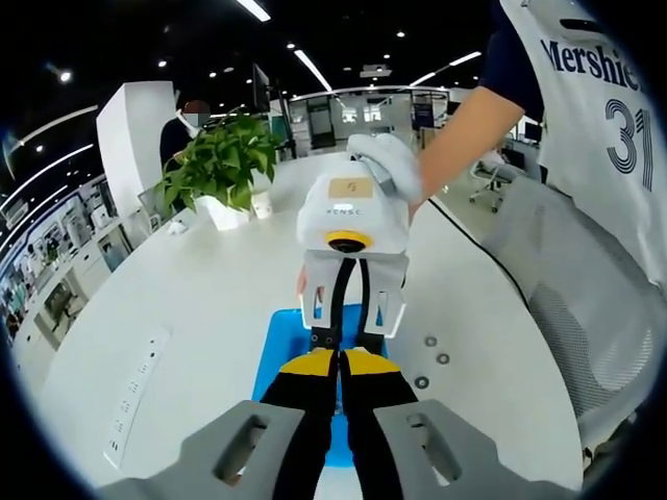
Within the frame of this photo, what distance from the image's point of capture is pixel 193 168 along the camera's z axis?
17.53 inches

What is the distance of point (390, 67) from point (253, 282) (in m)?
5.66

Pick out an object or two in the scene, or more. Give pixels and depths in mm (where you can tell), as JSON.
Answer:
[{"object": "blue container", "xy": [277, 355], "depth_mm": 213}, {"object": "grey chair", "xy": [584, 302]}, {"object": "potted plant", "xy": [224, 160], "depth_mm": 437}, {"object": "white power strip", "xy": [131, 401]}]

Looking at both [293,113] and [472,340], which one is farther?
[293,113]

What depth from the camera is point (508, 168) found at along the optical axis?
1.68 m

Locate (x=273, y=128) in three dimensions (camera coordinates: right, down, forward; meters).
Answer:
(-0.488, -0.948, 1.470)

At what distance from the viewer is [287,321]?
244 millimetres

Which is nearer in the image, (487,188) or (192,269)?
(192,269)

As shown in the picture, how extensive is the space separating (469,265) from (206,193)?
0.58m

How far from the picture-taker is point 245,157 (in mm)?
497

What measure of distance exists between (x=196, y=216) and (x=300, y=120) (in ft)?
17.50

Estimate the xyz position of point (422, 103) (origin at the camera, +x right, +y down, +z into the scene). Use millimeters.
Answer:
(2310, -3947, 4603)

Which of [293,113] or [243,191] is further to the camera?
[293,113]

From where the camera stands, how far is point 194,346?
26.0cm

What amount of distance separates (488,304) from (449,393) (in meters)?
0.15

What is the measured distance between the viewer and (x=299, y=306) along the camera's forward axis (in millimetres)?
317

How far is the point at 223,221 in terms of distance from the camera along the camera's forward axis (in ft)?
1.95

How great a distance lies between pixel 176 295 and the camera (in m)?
0.37
